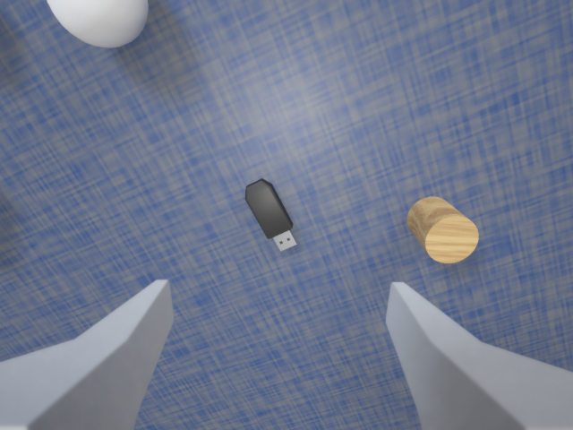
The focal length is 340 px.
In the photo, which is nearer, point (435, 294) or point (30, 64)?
point (30, 64)

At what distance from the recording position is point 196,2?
0.180 meters

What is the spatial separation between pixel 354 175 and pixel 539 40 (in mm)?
118

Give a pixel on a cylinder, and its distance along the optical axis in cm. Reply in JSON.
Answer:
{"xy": [442, 230], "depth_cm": 18.6}

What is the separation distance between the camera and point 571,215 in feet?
0.711

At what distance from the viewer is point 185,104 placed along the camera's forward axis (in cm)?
19.8

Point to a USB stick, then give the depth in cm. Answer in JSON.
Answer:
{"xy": [270, 213], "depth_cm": 21.2}

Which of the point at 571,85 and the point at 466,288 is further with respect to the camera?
the point at 466,288

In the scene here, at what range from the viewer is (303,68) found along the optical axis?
7.48 inches

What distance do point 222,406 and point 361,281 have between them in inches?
6.30

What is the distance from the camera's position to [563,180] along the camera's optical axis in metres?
0.209

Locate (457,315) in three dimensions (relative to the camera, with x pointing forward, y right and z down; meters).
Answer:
(0.246, 0.122, 0.072)

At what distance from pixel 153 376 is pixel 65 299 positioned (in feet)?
0.295

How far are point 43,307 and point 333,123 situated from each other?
0.245 metres

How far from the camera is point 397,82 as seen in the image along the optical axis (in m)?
0.191

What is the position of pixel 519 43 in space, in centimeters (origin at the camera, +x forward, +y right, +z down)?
(18.3, 12.4, -9.1)

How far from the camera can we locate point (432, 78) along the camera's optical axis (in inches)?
7.48

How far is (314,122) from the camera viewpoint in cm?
20.0

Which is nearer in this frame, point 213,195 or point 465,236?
point 465,236
